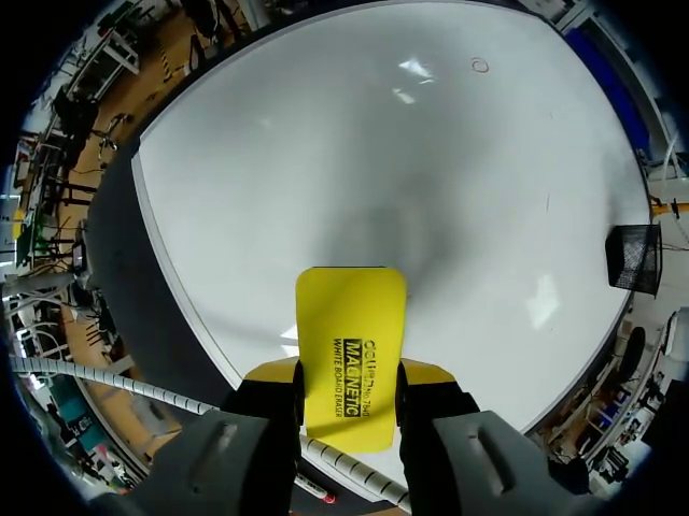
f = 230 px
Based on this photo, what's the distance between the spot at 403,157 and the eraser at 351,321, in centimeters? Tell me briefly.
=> 12.5 centimeters
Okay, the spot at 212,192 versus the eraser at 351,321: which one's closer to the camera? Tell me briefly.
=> The eraser at 351,321.
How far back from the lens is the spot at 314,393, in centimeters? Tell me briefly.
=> About 9.7 centimeters from the camera.
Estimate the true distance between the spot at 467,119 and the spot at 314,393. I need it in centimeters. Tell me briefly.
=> It's about 22.9 centimeters.
